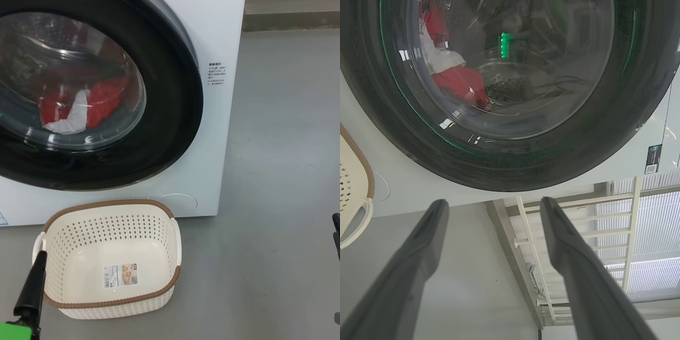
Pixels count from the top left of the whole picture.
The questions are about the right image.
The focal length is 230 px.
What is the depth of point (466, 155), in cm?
42.8
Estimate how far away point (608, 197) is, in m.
1.81
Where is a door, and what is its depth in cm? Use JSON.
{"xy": [530, 165], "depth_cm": 42.8}
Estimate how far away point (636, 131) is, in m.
0.35
